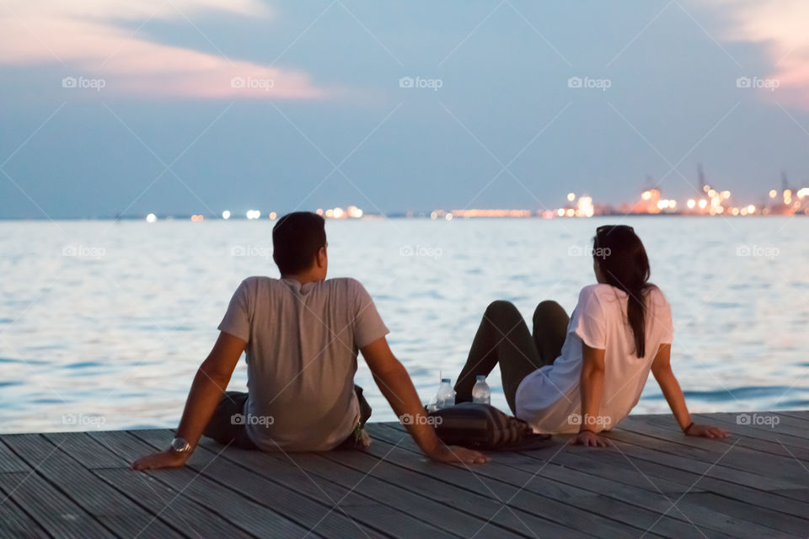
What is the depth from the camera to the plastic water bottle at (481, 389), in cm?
499.6
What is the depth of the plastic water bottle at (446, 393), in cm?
504.7
